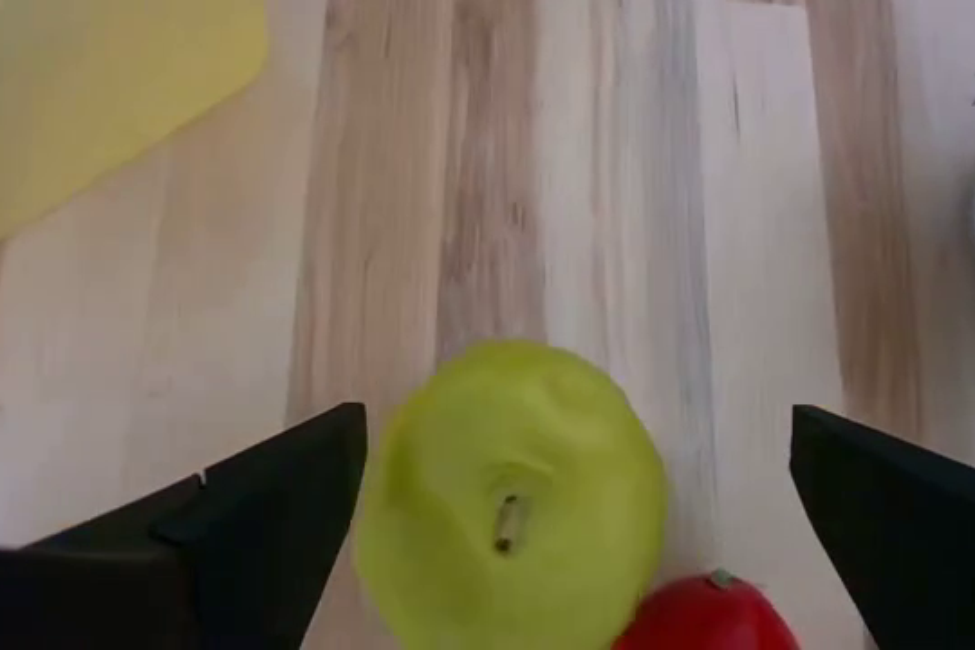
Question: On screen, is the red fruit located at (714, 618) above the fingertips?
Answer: no

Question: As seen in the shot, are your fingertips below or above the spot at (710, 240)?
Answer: below

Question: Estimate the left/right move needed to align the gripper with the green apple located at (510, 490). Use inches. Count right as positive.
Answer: -0.5

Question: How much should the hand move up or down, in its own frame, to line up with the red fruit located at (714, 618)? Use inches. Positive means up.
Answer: -2.3

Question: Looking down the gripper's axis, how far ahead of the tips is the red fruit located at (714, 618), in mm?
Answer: 10

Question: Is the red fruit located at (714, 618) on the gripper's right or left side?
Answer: right

